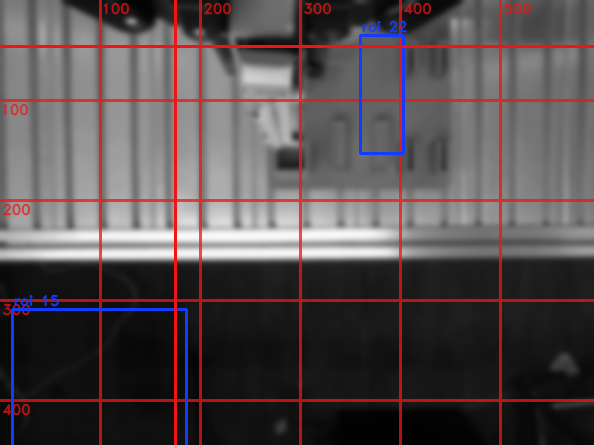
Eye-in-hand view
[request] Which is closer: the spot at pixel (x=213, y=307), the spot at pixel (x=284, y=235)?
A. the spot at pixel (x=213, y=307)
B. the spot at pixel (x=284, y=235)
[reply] B.
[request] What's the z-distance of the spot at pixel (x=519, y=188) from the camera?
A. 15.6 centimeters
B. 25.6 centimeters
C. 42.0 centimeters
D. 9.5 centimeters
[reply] C.
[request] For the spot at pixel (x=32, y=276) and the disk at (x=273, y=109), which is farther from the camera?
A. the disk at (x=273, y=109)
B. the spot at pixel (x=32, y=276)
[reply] B.
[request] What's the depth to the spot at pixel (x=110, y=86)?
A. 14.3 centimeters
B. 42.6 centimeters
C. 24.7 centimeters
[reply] B.
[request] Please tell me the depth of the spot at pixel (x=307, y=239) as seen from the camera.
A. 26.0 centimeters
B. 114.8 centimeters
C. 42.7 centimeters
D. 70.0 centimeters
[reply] C.
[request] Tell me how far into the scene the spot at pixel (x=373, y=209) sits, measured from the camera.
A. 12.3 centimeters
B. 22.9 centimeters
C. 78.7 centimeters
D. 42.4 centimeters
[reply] D.
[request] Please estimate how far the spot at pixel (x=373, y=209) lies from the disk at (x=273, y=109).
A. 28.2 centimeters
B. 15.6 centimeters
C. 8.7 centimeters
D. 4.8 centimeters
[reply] A.
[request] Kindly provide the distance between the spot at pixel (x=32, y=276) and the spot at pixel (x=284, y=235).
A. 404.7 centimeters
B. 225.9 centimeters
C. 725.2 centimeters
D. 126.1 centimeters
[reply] D.
